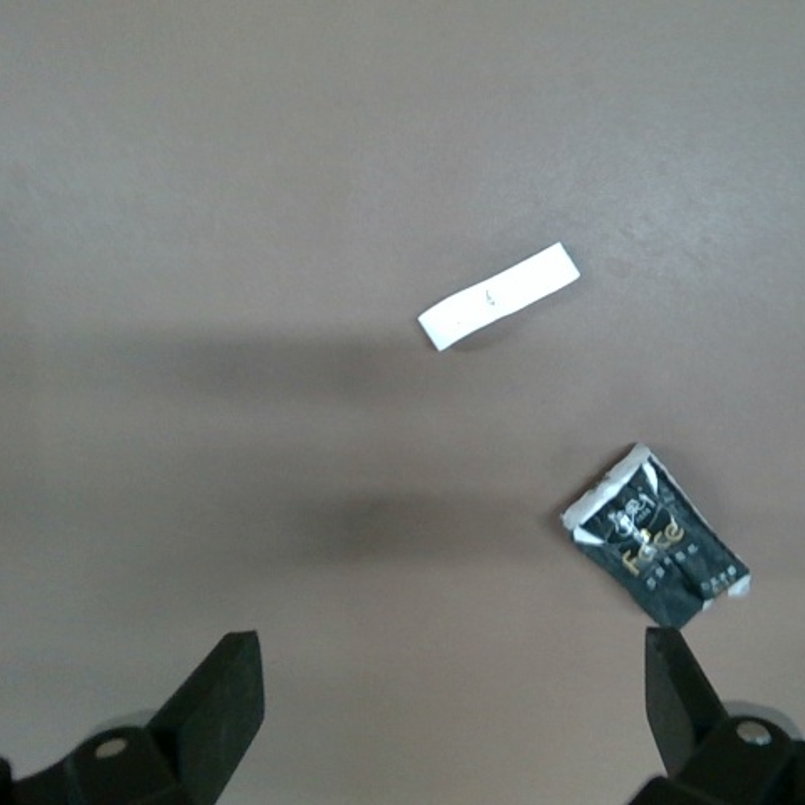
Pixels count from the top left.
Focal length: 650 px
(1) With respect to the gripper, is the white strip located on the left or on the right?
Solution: right
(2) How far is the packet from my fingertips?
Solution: 5.6 in
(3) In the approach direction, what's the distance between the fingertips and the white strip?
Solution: 5.4 in
